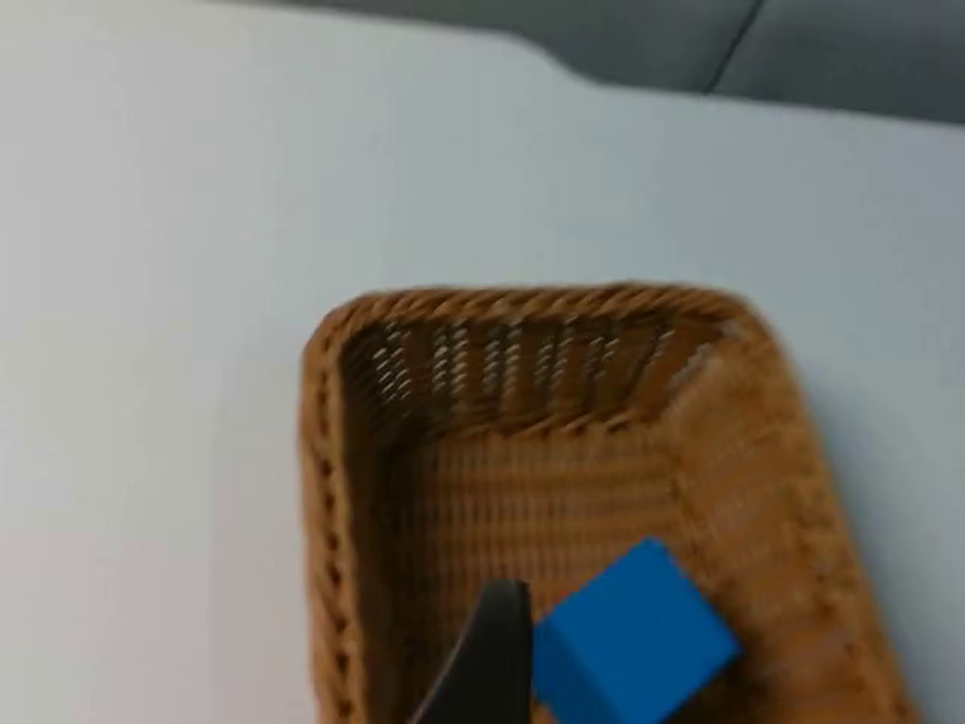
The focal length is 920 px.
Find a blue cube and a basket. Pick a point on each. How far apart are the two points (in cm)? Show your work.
Blue cube: pixel (641, 635), depth ~ 31.8 cm
Basket: pixel (528, 302), depth ~ 37.4 cm
Gap across the image ~ 12.4 cm
Depth gap = 37.4 - 31.8 = 5.6 cm
Total distance = sqrt(gap across the image**2 + depth gap**2) = sqrt(12.4**2 + 5.6**2) = 13.6 cm
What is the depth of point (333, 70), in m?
0.507
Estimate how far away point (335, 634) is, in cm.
29.7
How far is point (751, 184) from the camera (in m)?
0.535
